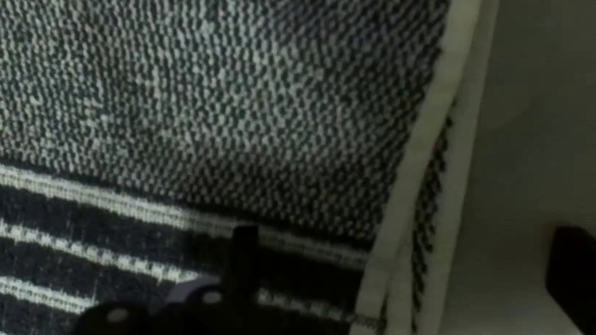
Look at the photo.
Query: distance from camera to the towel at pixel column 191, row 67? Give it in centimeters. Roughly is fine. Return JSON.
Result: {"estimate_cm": 16}
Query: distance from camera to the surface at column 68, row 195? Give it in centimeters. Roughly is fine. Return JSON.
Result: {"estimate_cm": 18}
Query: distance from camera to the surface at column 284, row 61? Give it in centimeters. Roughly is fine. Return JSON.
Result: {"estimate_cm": 16}
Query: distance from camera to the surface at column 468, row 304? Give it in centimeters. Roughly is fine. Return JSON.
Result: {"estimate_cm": 17}
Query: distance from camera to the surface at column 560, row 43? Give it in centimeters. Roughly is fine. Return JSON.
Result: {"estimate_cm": 16}
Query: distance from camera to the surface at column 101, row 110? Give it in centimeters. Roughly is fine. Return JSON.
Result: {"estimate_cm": 17}
